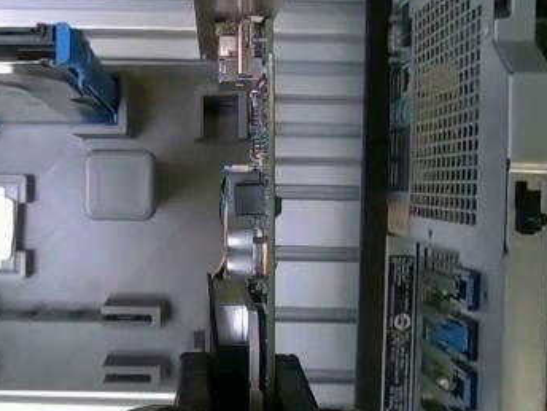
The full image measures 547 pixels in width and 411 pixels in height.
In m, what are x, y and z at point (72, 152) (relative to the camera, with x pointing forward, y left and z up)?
(0.383, 0.126, 0.033)

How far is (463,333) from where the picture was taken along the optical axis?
10.67 inches

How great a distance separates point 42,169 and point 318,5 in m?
0.20

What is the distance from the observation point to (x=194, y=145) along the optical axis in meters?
0.39

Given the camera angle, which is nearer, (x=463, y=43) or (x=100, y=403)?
(x=463, y=43)

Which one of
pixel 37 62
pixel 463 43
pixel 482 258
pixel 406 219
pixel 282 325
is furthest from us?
pixel 282 325

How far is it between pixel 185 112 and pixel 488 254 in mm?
207

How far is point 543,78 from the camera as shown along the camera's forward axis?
0.24m

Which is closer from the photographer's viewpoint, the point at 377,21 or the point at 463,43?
the point at 463,43

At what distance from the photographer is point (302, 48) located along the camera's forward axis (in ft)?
1.33

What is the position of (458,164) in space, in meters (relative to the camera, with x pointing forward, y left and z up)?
(0.288, -0.081, 0.018)

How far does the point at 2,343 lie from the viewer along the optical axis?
1.256 feet

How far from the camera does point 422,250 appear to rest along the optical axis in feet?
1.28

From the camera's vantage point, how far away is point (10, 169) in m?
0.38

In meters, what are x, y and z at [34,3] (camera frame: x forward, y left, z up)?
(0.385, 0.154, 0.130)

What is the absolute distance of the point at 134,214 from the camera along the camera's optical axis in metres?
0.26

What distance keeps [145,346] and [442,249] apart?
195 mm

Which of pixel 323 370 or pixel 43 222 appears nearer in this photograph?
pixel 43 222

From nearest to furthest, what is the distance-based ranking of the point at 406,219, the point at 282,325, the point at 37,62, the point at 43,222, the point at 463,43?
the point at 37,62 < the point at 463,43 < the point at 406,219 < the point at 43,222 < the point at 282,325

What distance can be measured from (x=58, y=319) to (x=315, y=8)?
0.837 ft

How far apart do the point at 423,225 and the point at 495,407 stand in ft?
0.34

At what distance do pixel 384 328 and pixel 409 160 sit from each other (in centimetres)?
10.8

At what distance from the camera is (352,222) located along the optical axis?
412 mm
